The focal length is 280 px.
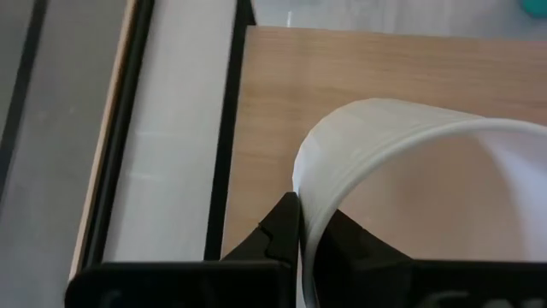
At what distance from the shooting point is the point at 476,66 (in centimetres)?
19.8

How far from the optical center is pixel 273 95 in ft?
0.709

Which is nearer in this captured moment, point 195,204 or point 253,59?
point 253,59

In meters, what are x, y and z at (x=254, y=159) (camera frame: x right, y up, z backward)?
(-0.016, -0.002, -0.209)

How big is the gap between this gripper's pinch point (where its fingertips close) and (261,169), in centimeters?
10.2

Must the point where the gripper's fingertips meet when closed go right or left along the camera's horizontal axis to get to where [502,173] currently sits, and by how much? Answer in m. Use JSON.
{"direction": "right", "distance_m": 0.087}

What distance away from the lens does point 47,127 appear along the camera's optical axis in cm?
137.5

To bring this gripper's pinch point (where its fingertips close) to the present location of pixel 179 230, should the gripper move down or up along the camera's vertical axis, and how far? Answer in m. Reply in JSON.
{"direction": "down", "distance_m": 0.083}

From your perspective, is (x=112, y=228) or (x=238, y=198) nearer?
(x=238, y=198)

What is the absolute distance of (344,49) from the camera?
0.713 ft

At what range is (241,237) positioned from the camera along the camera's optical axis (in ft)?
0.680

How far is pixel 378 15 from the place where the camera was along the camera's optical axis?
43.2 cm

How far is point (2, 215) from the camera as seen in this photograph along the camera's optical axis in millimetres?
1307

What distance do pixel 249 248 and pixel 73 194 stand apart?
1.567 m

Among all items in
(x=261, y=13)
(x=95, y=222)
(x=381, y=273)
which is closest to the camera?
(x=381, y=273)

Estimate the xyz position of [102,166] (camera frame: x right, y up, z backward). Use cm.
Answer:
(-24.0, -1.3, -38.0)

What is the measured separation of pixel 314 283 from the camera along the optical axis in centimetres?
8.4

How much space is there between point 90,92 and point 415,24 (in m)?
1.510

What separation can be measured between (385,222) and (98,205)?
380mm

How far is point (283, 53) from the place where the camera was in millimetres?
223

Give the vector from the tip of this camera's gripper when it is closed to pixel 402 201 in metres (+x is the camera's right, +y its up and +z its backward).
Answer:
(0.054, -0.004, -0.031)

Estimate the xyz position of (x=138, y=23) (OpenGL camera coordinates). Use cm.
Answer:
(-21.9, 21.3, -43.8)

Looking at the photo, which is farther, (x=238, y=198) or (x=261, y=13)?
(x=261, y=13)

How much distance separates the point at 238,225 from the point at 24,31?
199.5 cm

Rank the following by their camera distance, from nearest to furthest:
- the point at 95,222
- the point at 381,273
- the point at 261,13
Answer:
1. the point at 381,273
2. the point at 95,222
3. the point at 261,13

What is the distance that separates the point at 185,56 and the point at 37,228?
1.378 metres

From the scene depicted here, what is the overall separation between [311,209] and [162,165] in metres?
0.365
